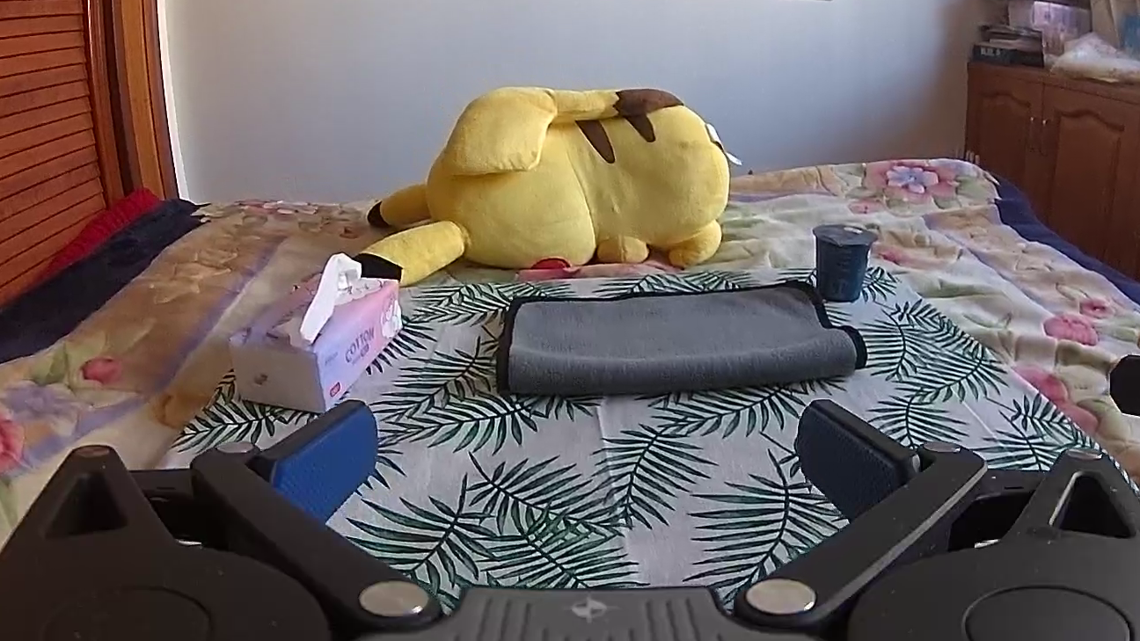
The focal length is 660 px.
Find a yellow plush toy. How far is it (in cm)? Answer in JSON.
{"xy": [573, 175], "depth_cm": 78.8}
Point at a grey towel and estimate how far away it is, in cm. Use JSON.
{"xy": [671, 342], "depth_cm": 53.8}
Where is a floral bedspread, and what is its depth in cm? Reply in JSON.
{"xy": [172, 306], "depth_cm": 61.1}
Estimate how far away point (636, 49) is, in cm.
172.1
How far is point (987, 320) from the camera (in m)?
0.621
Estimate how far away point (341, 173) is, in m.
1.783
